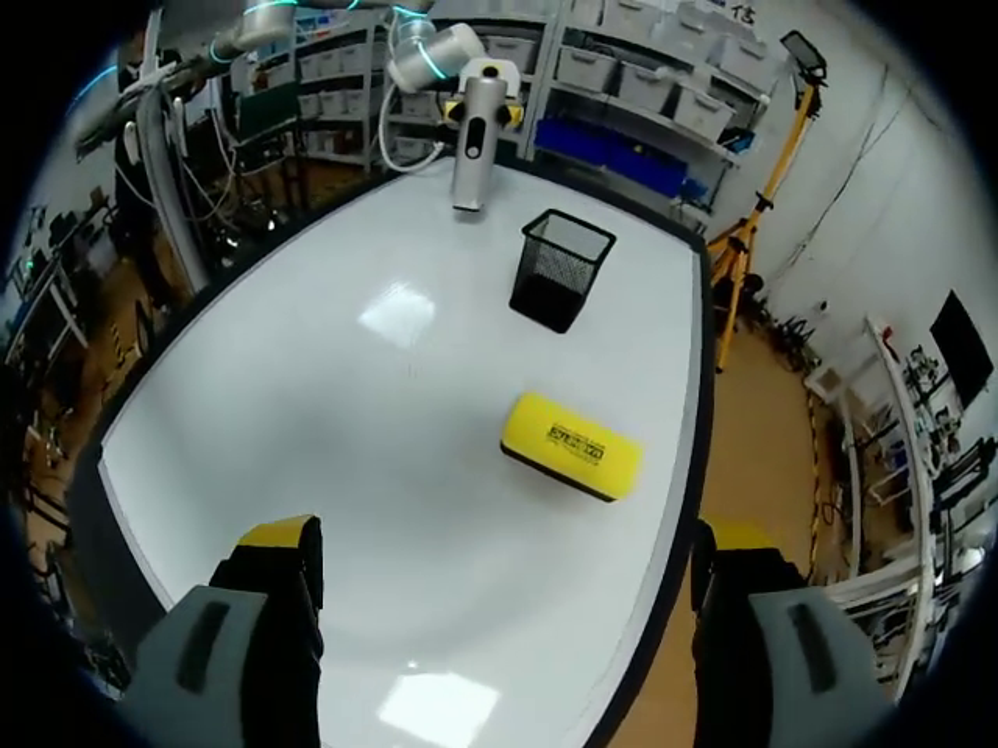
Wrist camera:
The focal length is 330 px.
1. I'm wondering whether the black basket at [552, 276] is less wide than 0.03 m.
no
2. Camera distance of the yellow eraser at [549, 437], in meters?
Depth: 0.247 m.
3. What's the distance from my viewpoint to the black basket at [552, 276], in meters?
It's 0.302 m away.
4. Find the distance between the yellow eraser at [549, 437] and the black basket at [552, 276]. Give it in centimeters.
I get 15.3 cm.
